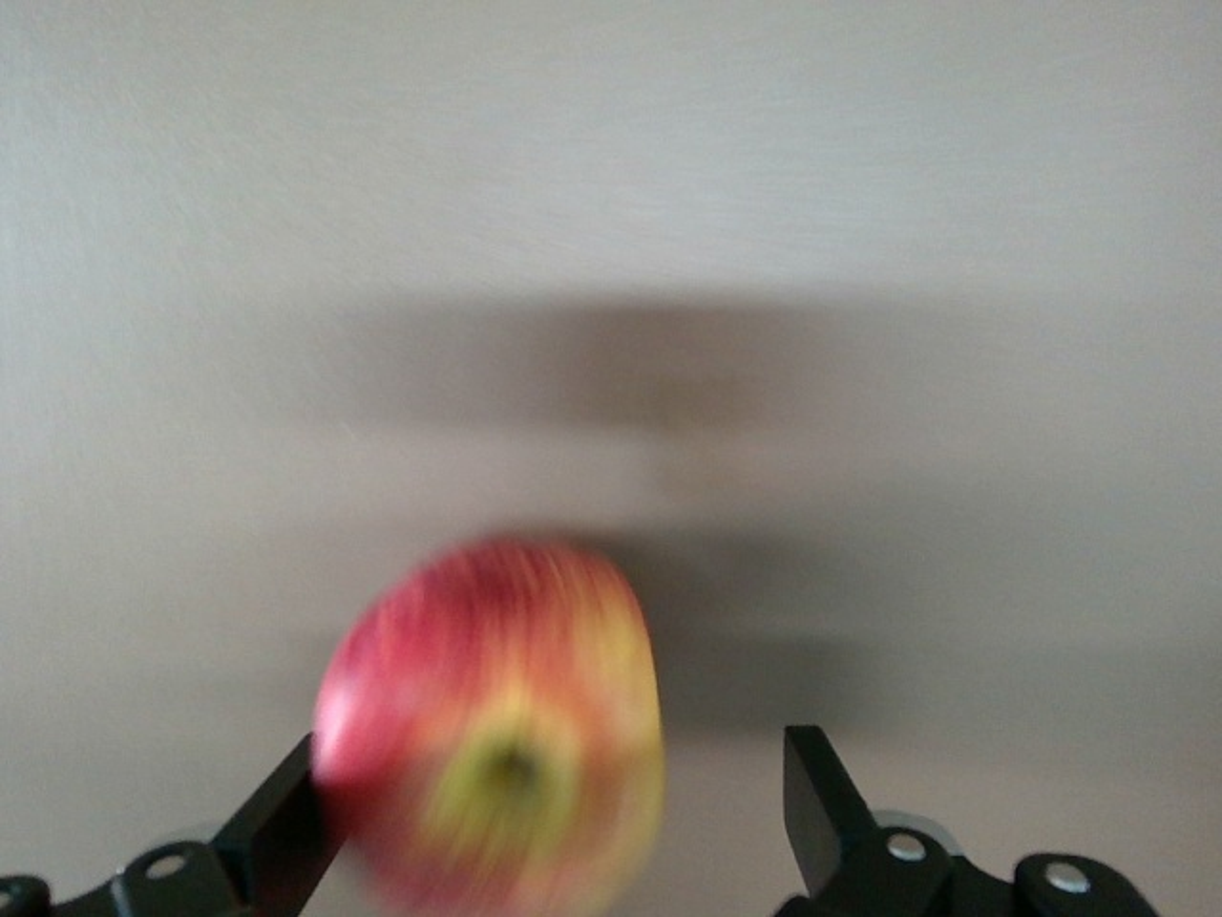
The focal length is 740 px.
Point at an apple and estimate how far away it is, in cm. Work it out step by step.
Location: (489, 772)
Endpoints: (316, 727), (659, 727)
Apparent size = 659 - 316 = 343 px
Physical size ~ 6.3 cm
Depth = focal length * physical size / apparent size = 740 * 6.3 / 343 = 13.6 cm
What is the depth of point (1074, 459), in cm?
16.9
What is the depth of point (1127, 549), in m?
0.174
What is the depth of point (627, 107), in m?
0.157
